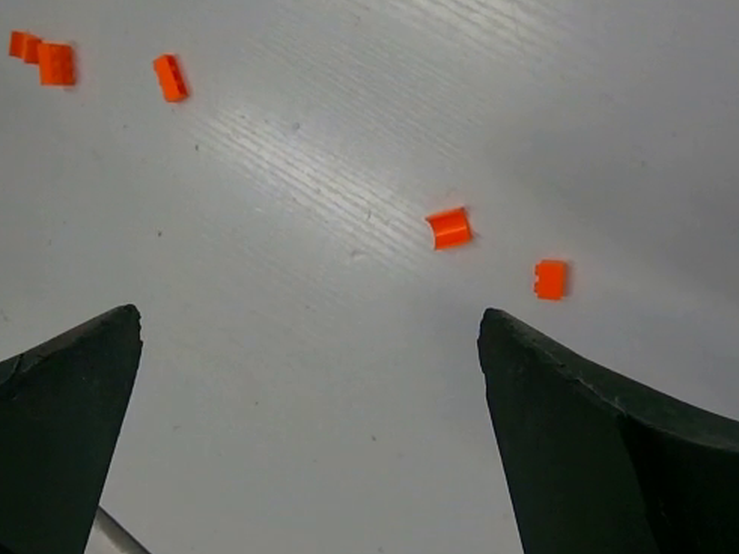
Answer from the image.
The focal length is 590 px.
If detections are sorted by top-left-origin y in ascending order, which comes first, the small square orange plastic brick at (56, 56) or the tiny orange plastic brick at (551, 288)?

the small square orange plastic brick

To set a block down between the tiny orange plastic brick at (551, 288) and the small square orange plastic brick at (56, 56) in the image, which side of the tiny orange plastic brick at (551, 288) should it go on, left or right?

left

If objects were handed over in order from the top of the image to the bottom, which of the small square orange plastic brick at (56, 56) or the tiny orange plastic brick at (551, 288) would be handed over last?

the tiny orange plastic brick

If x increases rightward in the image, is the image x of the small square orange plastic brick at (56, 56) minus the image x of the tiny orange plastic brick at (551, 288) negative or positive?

negative

